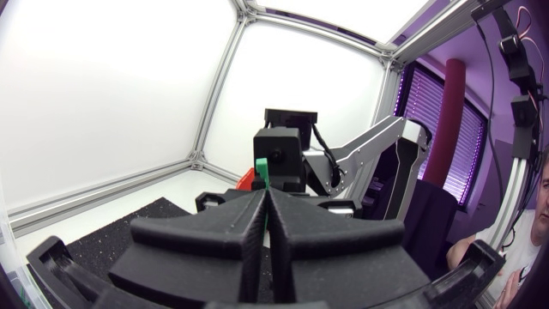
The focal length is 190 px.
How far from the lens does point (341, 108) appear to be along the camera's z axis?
0.780 m

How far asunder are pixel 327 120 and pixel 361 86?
8.86 inches

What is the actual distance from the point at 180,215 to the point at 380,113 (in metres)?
0.825

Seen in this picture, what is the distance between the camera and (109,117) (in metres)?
0.360

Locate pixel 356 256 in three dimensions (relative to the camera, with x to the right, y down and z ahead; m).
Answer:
(0.020, 0.026, 0.035)

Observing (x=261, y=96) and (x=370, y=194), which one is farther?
(x=370, y=194)

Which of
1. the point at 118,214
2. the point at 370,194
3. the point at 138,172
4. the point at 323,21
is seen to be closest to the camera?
the point at 118,214

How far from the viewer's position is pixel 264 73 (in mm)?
819

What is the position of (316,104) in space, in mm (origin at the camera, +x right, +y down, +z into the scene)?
(214, -151, 795)

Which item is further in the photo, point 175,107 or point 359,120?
point 359,120

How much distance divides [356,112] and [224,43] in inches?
25.91

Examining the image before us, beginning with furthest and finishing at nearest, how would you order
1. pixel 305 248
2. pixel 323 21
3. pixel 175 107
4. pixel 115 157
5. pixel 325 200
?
1. pixel 323 21
2. pixel 175 107
3. pixel 115 157
4. pixel 325 200
5. pixel 305 248

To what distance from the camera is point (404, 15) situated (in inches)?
16.38

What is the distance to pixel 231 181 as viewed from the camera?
828mm

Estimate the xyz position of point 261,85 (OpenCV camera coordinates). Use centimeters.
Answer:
(-2.3, -23.8, 82.5)

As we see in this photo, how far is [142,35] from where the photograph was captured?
365 mm

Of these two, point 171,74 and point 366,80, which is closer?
point 171,74

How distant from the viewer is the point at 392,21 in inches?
19.01

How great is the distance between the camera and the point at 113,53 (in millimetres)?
305

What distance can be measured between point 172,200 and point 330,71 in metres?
0.783

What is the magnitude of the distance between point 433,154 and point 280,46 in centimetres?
231.8

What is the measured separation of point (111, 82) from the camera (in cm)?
33.4

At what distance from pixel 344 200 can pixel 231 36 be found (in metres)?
0.864
